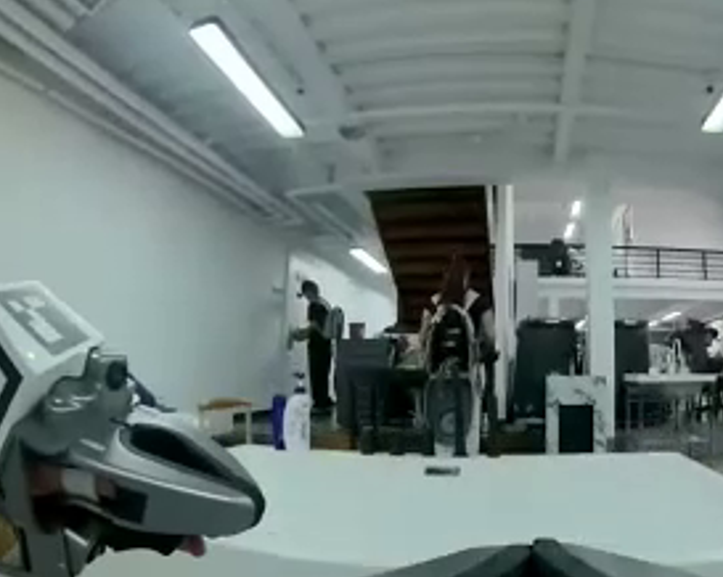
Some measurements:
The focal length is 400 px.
(1) Estimate how far from the lens the spot at [390, 228] is. (in feet)
Solution: 14.3
(2) Estimate depth: the spot at [337, 218]. (in feet)
Solution: 15.0
(3) How far into the scene is the spot at [332, 559], counting from the camera (feet)?
Solution: 1.6
(4) The spot at [268, 350] further away than the spot at [602, 316]?
Solution: yep
(5) camera to the spot at [176, 321] longer than camera to the spot at [583, 443]?
Solution: yep
